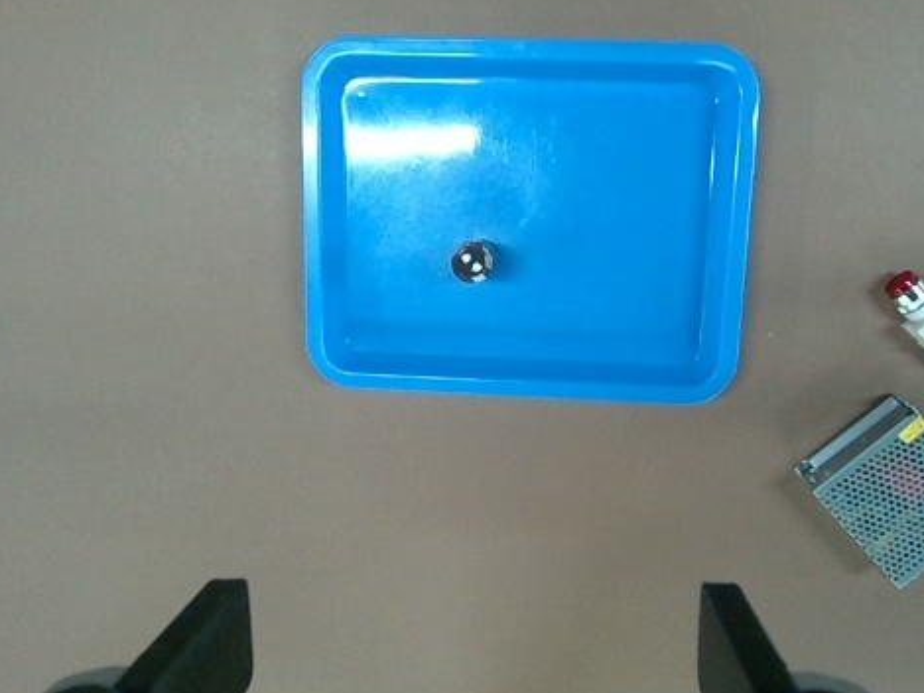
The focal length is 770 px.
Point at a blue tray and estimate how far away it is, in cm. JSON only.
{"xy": [592, 160], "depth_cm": 58.5}
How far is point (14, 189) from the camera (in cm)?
61.5
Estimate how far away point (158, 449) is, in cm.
65.0
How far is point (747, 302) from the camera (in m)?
0.600
